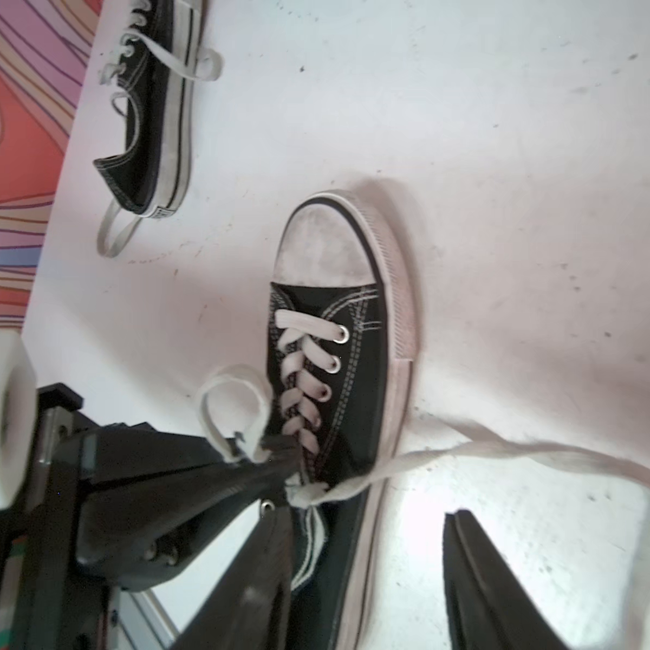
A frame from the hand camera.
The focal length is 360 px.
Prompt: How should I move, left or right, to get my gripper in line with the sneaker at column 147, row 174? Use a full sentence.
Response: Measured against the claw, the sneaker at column 147, row 174 lies left.

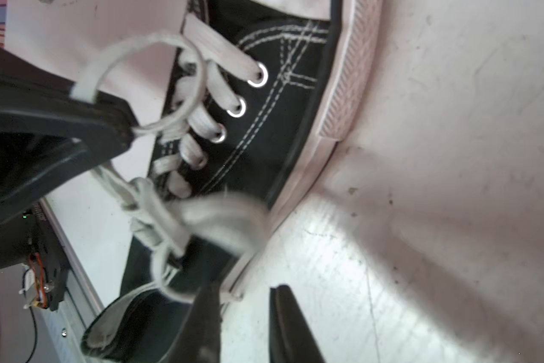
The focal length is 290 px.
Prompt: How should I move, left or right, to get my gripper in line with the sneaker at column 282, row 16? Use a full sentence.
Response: Measured against the claw, the sneaker at column 282, row 16 lies right.

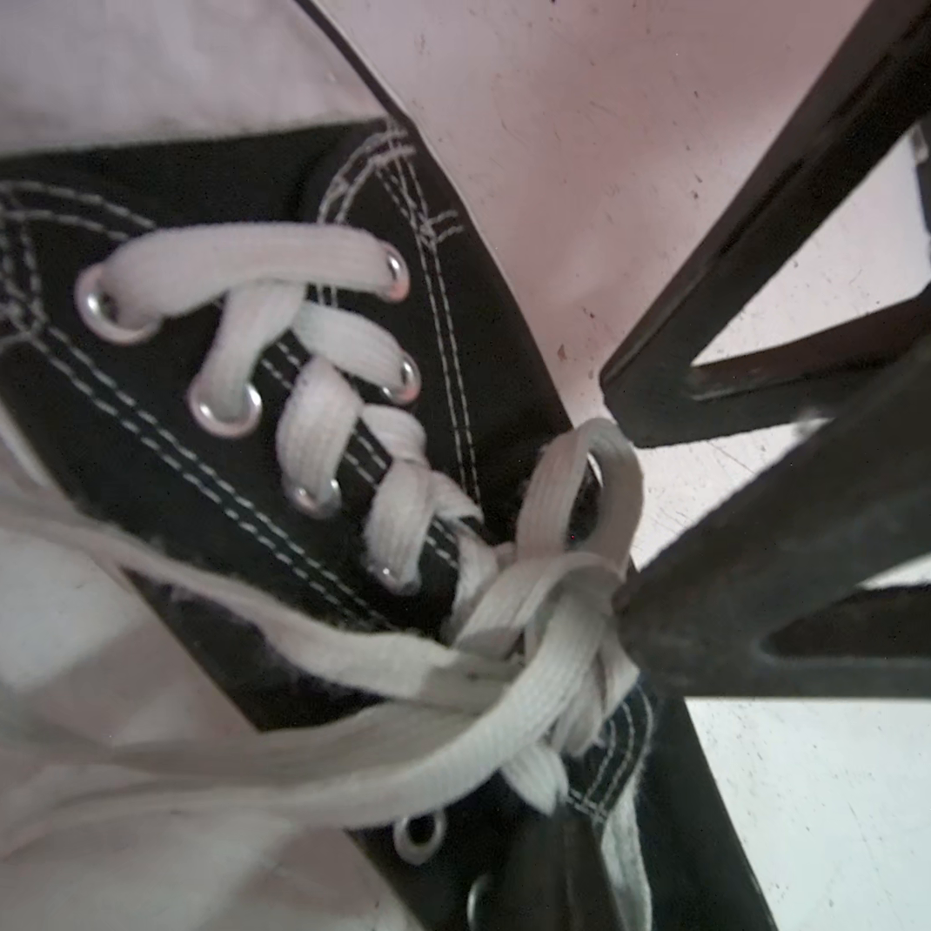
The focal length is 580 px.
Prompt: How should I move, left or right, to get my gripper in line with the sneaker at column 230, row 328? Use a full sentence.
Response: Measured against the claw, the sneaker at column 230, row 328 lies left.

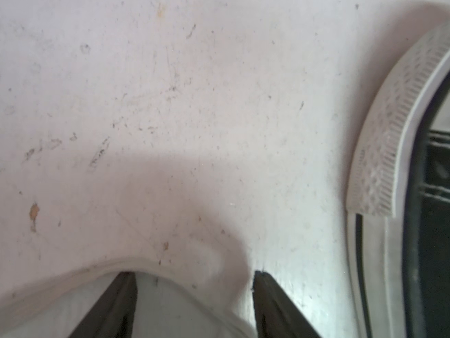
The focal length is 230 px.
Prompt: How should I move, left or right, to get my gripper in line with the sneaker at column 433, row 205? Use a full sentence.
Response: Measured against the claw, the sneaker at column 433, row 205 lies right.

